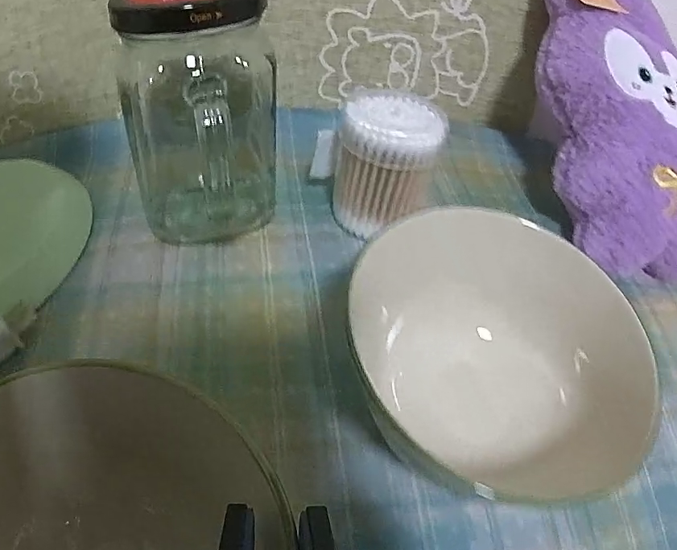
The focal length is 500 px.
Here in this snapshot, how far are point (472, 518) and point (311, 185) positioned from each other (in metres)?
0.218

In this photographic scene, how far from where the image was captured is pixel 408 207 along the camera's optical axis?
27.4 cm

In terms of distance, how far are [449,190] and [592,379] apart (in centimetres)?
17.6

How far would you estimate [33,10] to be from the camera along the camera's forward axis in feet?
0.850

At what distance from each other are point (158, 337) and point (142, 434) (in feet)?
0.318

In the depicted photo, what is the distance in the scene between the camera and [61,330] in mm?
223

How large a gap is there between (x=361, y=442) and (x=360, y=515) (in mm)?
32

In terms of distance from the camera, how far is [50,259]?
0.242 meters

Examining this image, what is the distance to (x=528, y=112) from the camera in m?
0.384

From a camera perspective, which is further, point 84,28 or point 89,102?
point 89,102

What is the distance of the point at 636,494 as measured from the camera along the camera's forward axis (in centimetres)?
19.8

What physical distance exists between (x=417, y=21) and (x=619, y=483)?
12.29 inches

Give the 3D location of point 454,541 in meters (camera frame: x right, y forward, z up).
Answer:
(0.050, 0.176, -0.104)

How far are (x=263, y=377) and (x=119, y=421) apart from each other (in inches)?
3.52

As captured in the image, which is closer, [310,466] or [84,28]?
[310,466]

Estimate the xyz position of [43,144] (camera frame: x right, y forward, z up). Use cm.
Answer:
(-21.5, 32.3, 11.3)

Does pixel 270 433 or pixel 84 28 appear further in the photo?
pixel 84 28

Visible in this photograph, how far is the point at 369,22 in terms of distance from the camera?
31.9 centimetres

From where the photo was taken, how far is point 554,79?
0.284 metres

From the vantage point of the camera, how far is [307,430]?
0.202 metres

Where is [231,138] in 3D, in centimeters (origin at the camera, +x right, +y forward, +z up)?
(-4.6, 21.5, 6.3)

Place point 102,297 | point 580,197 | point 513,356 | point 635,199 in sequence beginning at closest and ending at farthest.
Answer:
point 513,356 < point 102,297 < point 635,199 < point 580,197

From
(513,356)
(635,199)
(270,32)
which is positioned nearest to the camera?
(513,356)
